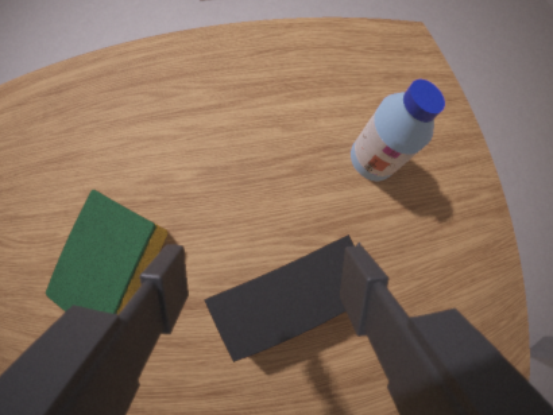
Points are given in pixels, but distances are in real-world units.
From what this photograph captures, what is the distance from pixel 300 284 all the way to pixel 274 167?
0.398ft

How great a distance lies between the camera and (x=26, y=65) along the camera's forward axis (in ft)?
3.96

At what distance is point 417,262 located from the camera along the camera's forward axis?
26.4cm

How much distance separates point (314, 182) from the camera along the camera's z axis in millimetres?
276

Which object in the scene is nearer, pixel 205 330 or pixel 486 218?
pixel 205 330

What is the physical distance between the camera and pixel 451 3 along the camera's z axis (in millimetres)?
1582

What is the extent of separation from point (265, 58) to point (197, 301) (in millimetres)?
275

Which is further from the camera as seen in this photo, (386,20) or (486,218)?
(386,20)

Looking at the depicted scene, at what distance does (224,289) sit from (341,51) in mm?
306

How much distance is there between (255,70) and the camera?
0.30 meters

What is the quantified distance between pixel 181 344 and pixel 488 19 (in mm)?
2884

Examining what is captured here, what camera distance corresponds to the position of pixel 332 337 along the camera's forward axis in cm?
24.3

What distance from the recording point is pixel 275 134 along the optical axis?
0.936ft

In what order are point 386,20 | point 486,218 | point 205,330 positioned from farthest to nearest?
1. point 386,20
2. point 486,218
3. point 205,330

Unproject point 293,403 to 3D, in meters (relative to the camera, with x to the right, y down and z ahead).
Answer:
(0.017, 0.183, 0.226)

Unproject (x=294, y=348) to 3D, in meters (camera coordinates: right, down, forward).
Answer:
(0.017, 0.127, 0.239)

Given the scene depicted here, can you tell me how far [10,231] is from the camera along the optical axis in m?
0.24

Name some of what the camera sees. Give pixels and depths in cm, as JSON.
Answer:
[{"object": "bottle", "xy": [397, 131], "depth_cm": 19.9}, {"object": "block", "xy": [281, 302], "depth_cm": 20.0}, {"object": "sponge", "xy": [104, 256], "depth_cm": 20.6}]
